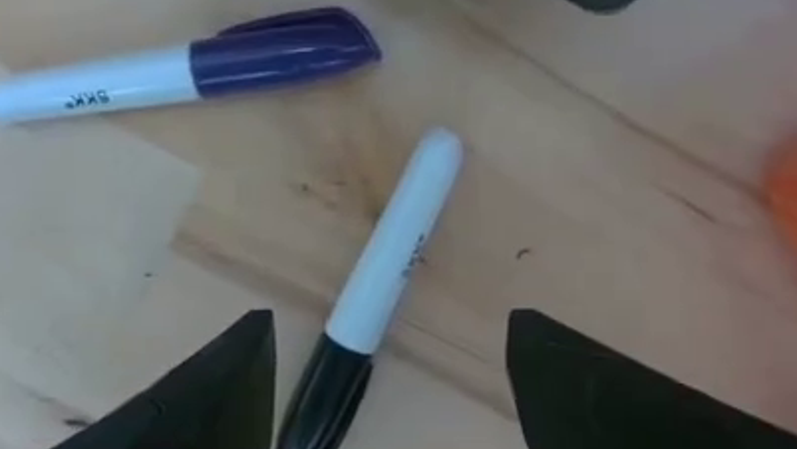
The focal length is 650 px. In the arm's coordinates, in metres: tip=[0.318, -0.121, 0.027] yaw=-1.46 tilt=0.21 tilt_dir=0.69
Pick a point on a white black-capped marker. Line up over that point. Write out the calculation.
White black-capped marker: pixel (370, 297)
Where the gripper would land: (396, 280)
Error right in the picture ≈ -0.005 m
Error up in the picture ≈ -0.003 m
Picture right, in the arm's axes = (cos(yaw), sin(yaw)) = (cos(-1.46), sin(-1.46)) = (0.111, -0.994)
Picture up, in the arm's axes = (-sin(yaw), cos(yaw)) = (0.994, 0.111)
Move = error right × picture right + error up × picture up = -0.005 × (0.111, -0.994) + (-0.003) × (0.994, 0.111) = (-0.004, 0.005) m
Target = tip + move = (0.318, -0.121) + (-0.004, 0.005) = (0.314, -0.116) m
Length of the move = √((-0.004)² + 0.005²) = 0.006 m
Lined up before moving (within 0.02 m)? 0.006 < 0.02, so yes
